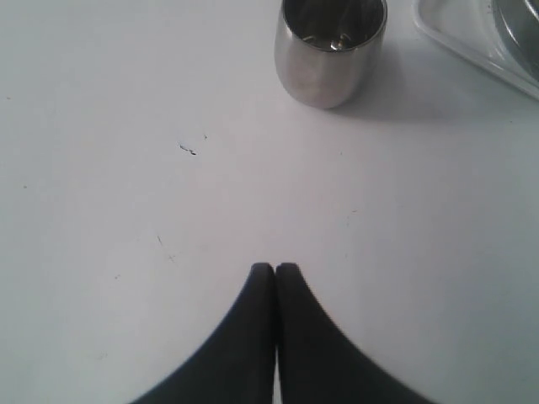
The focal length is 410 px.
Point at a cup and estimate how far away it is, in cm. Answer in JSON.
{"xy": [328, 39], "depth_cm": 31.7}
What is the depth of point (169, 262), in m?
0.27
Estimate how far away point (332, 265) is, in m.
0.27
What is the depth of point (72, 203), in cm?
28.7
